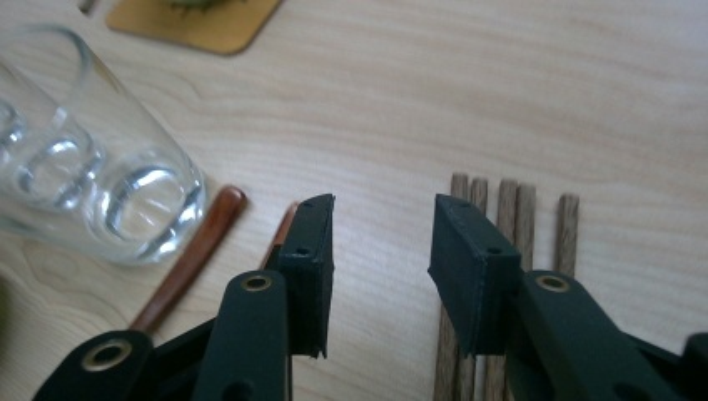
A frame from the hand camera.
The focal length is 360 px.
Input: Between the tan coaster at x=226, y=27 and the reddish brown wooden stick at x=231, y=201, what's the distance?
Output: 13.9 centimeters.
